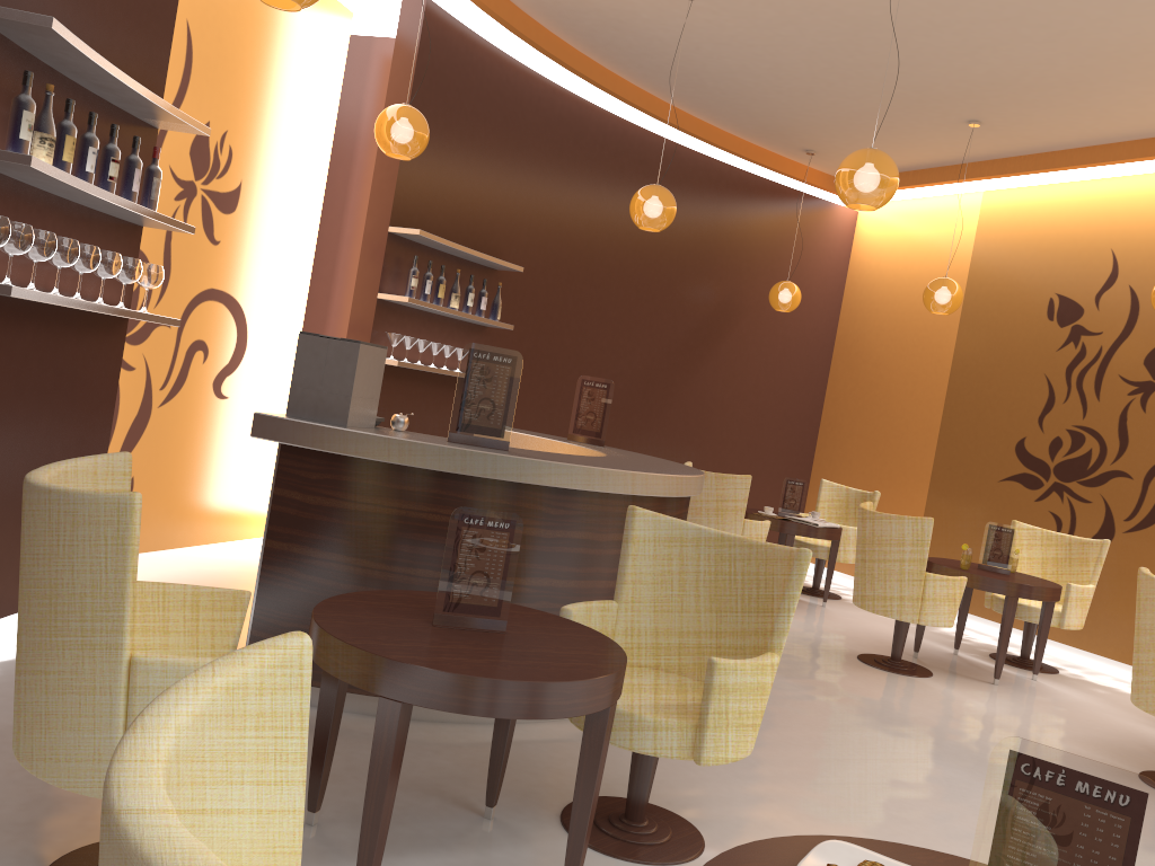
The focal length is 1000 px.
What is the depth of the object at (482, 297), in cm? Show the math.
Edge pixels: (486, 279), (479, 317)
Physical size ~ 28.9 cm
Size in the image = sqrt((486 - 479)**2 + (317 - 279)**2) = 39 px
Depth = focal length * physical size / size in the image = 1000 * 28.9 / 39 = 741.0 cm
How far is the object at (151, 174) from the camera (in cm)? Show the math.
Edge pixels: (157, 146), (148, 208)
Physical size ~ 27.2 cm
Size in the image = sqrt((157 - 148)**2 + (208 - 146)**2) = 63 px
Depth = focal length * physical size / size in the image = 1000 * 27.2 / 63 = 431.7 cm
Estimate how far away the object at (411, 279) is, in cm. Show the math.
Edge pixels: (417, 255), (409, 298)
Physical size ~ 29.1 cm
Size in the image = sqrt((417 - 409)**2 + (298 - 255)**2) = 44 px
Depth = focal length * physical size / size in the image = 1000 * 29.1 / 44 = 661.4 cm
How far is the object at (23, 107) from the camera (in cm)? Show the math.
Edge pixels: (28, 70), (17, 152)
Physical size ~ 27.7 cm
Size in the image = sqrt((28 - 17)**2 + (152 - 70)**2) = 83 px
Depth = focal length * physical size / size in the image = 1000 * 27.7 / 83 = 333.7 cm
